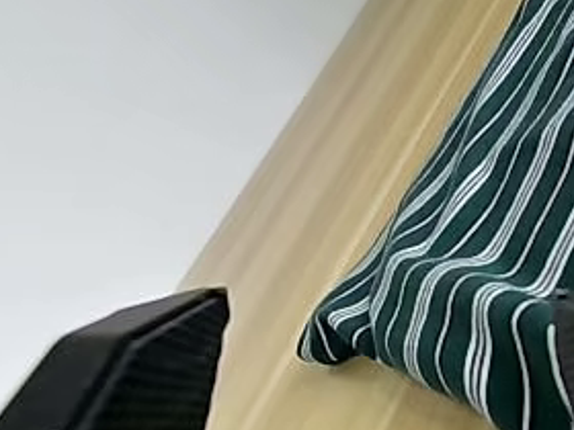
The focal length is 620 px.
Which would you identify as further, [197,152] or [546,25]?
[197,152]

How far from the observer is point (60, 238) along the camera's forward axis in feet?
2.058

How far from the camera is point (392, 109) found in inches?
18.85

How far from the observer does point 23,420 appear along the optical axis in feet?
0.214

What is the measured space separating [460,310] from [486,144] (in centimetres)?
12.6

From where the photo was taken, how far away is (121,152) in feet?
2.162

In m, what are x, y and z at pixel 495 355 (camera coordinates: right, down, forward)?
(0.061, 0.041, 0.175)

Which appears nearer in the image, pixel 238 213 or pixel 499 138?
pixel 499 138

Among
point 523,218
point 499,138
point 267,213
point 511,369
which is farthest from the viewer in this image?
point 267,213

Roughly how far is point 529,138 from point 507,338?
11.7cm

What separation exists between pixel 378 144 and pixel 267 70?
304 mm

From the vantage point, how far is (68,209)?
63.3cm

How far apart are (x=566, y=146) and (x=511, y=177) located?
0.106ft

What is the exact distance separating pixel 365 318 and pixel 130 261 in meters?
0.424

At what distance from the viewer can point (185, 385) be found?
8.7 centimetres

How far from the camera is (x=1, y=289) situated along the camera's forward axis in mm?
602

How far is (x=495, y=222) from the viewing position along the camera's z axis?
0.779 ft

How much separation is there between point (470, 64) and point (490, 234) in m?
0.204

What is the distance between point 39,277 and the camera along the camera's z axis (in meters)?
0.616

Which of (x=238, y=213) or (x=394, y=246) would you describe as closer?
(x=394, y=246)

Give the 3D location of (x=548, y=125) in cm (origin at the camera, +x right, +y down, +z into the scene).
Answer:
(11.0, -3.8, 24.9)

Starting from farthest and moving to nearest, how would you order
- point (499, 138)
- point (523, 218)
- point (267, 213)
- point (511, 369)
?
point (267, 213), point (499, 138), point (523, 218), point (511, 369)

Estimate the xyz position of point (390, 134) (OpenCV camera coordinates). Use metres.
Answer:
(0.076, -0.059, 0.448)
